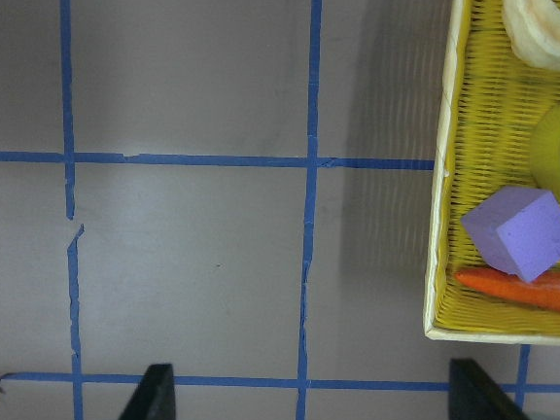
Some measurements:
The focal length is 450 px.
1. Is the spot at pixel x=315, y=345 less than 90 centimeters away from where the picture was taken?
yes
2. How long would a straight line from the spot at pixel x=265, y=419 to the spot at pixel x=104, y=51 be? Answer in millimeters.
416
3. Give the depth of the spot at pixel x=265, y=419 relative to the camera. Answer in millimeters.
492
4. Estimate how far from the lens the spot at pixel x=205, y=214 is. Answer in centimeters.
45.8
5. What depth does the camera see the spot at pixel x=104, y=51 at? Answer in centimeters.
43.4
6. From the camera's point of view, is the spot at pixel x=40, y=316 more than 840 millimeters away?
no
